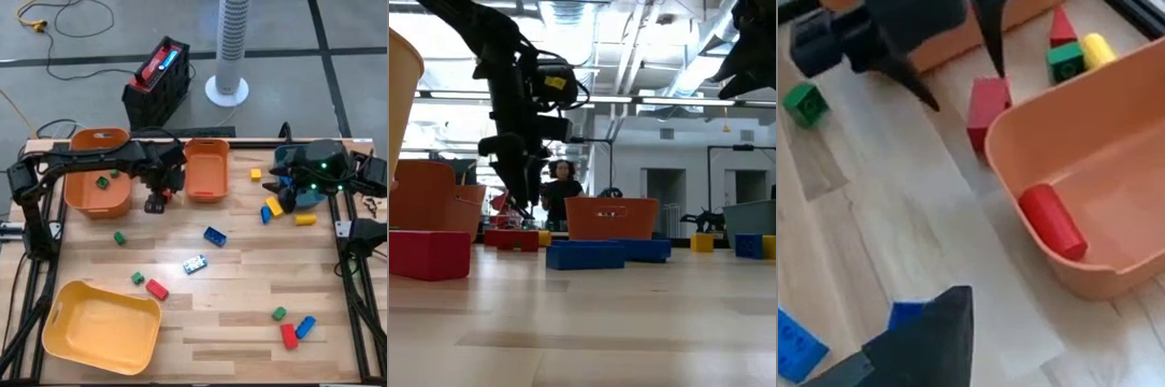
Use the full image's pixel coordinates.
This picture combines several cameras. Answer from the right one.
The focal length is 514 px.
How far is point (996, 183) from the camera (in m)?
0.436
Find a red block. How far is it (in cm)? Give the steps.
Location: (1052, 223)
Opposite edges: (1037, 235), (1070, 214)
Size in the image = √((1070 − 1037)² + (235 − 214)²) = 39 px
True size ≈ 2.9 cm
Depth = focal length × true size / size in the image = 514 × 2.9 / 39 = 38.2 cm
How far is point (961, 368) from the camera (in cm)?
9.2
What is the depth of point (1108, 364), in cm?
34.0
